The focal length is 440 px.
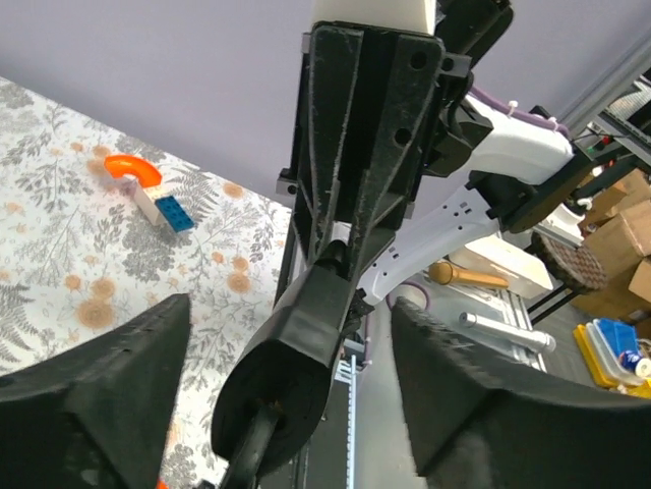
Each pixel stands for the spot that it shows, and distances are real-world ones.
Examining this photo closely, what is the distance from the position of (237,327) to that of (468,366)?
1.911 ft

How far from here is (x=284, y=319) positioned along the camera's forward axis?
12.8 cm

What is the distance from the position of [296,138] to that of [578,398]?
0.634ft

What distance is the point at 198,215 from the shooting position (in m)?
0.743

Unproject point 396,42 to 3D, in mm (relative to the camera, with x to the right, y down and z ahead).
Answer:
(30, -88, 193)

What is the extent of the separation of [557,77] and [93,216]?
763 millimetres

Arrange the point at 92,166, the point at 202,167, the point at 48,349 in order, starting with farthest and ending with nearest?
the point at 202,167 > the point at 92,166 > the point at 48,349

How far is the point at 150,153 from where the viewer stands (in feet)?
2.569

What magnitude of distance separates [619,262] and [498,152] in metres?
2.882

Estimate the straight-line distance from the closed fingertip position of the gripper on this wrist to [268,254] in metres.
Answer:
0.625

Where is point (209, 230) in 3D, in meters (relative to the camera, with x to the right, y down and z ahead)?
(-0.199, -0.023, 0.732)

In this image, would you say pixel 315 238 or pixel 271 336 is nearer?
pixel 271 336

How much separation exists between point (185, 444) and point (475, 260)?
2.424 ft

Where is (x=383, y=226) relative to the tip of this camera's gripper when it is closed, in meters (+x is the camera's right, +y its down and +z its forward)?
(0.044, -0.030, 0.089)

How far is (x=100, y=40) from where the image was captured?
2.314ft

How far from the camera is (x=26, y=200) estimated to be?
595 mm

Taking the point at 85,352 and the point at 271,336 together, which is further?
the point at 271,336

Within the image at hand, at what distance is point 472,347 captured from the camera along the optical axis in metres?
0.099

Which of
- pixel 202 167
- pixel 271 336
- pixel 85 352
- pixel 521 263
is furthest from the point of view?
pixel 521 263

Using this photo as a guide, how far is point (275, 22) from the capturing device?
68.2cm

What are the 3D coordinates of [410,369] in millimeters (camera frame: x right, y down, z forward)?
(23, 35, 124)

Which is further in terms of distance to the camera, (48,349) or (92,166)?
(92,166)

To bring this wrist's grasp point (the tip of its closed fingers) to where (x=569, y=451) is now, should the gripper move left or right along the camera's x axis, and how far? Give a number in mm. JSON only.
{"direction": "right", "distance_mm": 43}

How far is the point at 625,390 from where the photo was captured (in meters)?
2.472

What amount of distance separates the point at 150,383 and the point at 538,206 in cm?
50.1

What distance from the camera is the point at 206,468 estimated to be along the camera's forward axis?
49.5 centimetres

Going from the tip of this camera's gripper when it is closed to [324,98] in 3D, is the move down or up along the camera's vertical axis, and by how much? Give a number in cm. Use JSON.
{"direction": "up", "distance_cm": 8.6}
